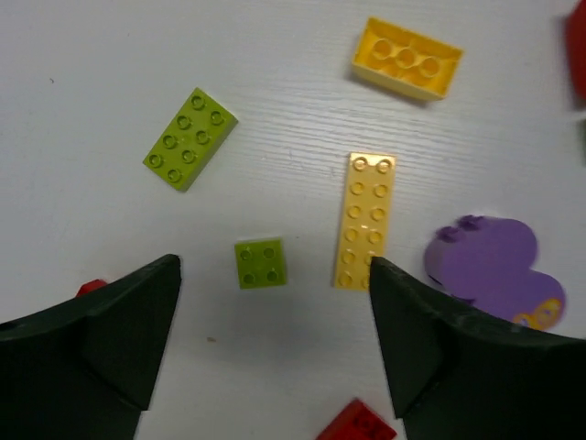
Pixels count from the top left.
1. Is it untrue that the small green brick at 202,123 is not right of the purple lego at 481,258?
No
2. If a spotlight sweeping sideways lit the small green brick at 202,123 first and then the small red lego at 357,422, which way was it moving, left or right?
Right
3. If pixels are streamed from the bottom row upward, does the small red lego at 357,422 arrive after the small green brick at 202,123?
No
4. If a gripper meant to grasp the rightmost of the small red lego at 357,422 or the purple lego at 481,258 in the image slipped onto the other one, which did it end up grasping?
The small red lego
